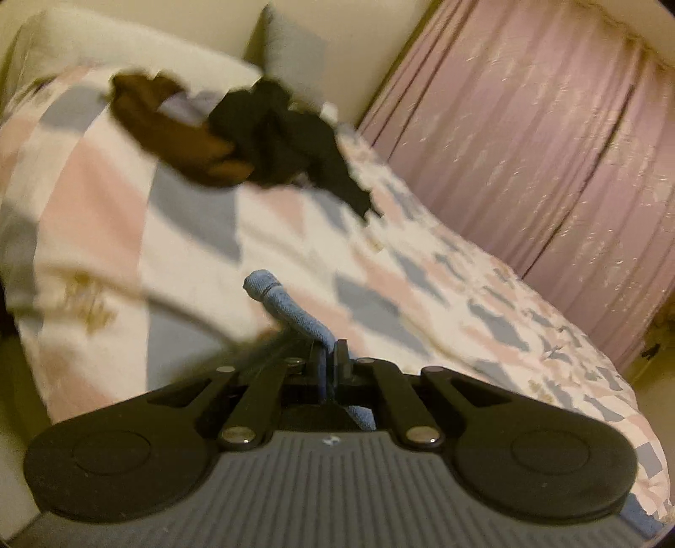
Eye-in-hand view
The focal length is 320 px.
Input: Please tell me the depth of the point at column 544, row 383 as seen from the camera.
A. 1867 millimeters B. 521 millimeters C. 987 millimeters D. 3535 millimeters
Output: B
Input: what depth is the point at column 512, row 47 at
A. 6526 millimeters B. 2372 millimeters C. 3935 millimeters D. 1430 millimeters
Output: D
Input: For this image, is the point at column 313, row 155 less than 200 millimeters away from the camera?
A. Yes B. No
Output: B
